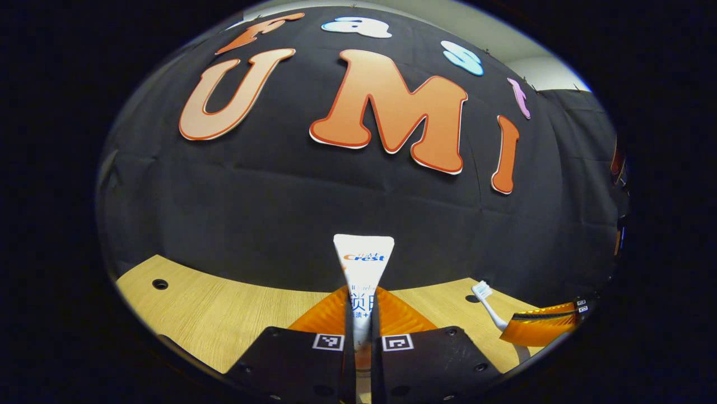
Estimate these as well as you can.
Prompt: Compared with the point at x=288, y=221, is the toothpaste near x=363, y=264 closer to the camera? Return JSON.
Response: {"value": true}

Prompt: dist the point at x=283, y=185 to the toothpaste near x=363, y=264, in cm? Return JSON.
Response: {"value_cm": 27.5}

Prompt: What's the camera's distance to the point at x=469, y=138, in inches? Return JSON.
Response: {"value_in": 15.6}

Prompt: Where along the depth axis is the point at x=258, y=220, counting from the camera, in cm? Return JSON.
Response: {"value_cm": 33.9}

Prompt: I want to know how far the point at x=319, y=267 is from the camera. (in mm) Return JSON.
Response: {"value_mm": 394}

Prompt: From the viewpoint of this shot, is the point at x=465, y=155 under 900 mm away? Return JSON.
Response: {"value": true}

